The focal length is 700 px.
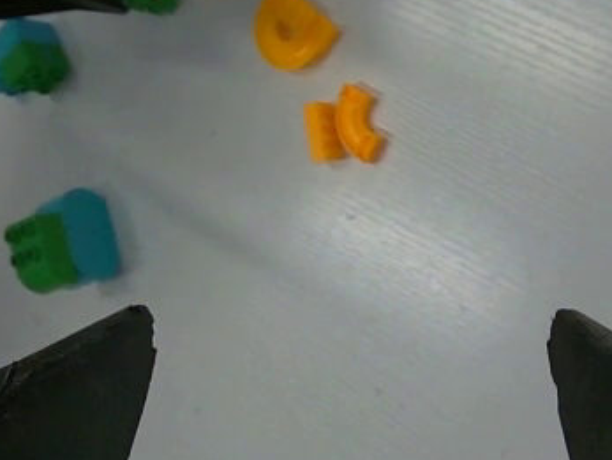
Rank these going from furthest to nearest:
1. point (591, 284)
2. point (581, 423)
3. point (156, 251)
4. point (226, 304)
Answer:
point (156, 251) > point (226, 304) > point (591, 284) > point (581, 423)

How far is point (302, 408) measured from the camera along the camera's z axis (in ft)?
1.349

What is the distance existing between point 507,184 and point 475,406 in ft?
0.378

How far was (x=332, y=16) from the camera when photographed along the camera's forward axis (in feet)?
1.238

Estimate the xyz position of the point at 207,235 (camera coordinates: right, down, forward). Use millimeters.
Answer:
(-61, 3, 441)

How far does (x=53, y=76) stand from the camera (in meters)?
0.498

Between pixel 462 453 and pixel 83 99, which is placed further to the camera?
pixel 83 99

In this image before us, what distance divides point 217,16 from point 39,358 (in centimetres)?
34.2

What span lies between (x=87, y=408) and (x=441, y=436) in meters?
0.276

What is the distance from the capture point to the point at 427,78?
13.76 inches

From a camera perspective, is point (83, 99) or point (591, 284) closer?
point (591, 284)

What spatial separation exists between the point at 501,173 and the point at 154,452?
31.0 cm

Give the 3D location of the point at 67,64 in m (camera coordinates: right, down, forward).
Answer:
(-0.164, -0.115, 0.499)

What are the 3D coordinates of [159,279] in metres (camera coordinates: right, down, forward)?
(-0.095, 0.033, 0.468)

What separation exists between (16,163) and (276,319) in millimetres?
258

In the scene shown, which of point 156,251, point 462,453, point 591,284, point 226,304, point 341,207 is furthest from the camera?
point 156,251

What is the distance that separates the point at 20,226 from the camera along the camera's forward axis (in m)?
0.447

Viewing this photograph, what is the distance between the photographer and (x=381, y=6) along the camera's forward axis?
36.1 cm

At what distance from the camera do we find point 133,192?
47.5 cm

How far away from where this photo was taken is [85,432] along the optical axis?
0.120 metres

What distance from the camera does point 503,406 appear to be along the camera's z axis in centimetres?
34.0

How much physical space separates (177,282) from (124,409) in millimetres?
326

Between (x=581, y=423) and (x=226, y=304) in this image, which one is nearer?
(x=581, y=423)
